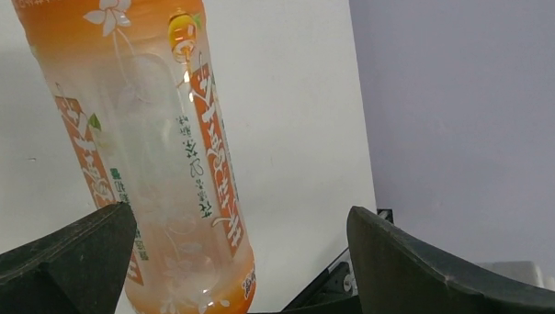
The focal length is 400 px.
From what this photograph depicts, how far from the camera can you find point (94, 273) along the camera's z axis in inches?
4.28

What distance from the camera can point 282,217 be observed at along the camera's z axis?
566 mm

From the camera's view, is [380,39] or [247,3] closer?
[247,3]

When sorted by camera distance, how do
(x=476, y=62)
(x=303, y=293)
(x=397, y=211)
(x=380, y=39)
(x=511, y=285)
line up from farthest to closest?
(x=397, y=211) → (x=380, y=39) → (x=476, y=62) → (x=303, y=293) → (x=511, y=285)

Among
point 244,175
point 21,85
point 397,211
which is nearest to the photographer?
point 21,85

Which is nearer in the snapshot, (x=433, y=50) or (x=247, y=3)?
(x=247, y=3)

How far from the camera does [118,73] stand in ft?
0.463

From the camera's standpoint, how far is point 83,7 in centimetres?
13.1

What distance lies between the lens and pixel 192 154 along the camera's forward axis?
161 mm

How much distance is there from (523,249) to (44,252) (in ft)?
2.670

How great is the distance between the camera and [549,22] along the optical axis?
60.3 centimetres

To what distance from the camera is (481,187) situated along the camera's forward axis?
73.2cm

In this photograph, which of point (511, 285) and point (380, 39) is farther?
point (380, 39)

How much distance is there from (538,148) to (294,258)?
17.01 inches

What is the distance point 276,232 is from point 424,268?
47.7cm

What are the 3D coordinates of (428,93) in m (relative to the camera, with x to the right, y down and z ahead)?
(0.268, -0.113, 0.730)

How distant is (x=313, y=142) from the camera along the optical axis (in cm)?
63.2

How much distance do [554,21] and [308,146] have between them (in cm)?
39.4

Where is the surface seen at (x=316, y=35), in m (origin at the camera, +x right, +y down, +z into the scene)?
(0.061, -0.192, 0.642)

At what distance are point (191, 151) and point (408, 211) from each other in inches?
28.99

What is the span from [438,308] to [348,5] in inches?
28.75

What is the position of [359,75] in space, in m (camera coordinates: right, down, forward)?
(0.158, -0.157, 0.787)

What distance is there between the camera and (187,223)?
16.8 centimetres
